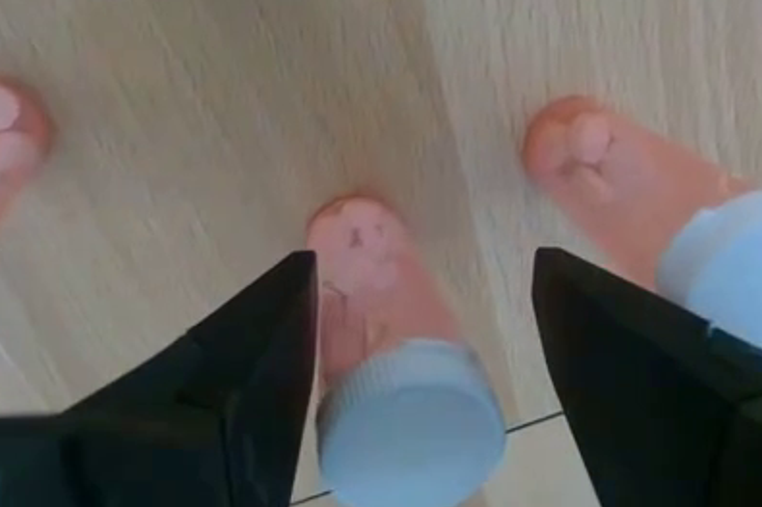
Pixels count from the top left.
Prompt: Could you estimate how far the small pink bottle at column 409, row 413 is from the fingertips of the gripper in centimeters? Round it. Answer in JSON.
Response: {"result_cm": 3}

